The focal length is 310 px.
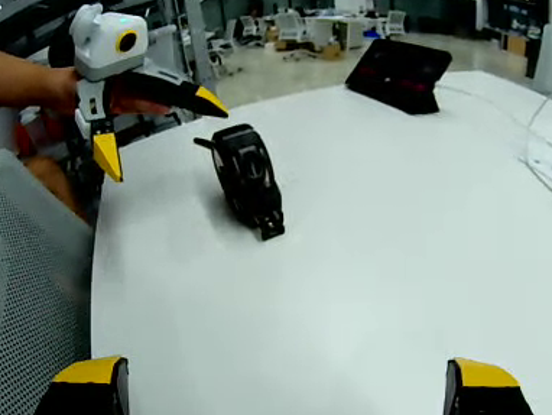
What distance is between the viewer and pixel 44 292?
0.234 m

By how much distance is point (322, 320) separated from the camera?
209 millimetres

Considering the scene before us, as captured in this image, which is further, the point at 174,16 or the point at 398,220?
the point at 174,16

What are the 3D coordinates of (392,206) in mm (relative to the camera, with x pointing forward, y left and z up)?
(297, -119, 2)

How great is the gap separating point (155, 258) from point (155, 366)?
126mm

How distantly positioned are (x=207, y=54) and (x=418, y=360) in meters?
1.144

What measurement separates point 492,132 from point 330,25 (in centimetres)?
413.0

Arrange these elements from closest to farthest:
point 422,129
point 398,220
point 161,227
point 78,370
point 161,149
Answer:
point 78,370
point 398,220
point 161,227
point 422,129
point 161,149

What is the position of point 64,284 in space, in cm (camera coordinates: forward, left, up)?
(26.9, 23.2, -8.3)

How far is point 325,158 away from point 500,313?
0.285 meters

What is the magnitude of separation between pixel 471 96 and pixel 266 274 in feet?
2.051

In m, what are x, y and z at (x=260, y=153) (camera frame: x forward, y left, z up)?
(0.288, 0.015, 0.051)

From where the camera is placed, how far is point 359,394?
0.525ft

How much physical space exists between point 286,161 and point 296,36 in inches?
181.60

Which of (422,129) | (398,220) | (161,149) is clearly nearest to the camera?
(398,220)

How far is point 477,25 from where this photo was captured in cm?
386.1

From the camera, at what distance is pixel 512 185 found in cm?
29.2

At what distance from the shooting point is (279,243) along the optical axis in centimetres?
28.6

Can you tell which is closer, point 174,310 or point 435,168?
point 174,310

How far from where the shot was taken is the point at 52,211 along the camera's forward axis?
0.296 meters

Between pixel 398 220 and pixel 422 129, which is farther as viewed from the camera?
pixel 422 129

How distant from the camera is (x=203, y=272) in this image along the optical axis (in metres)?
0.268

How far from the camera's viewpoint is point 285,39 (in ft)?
14.103
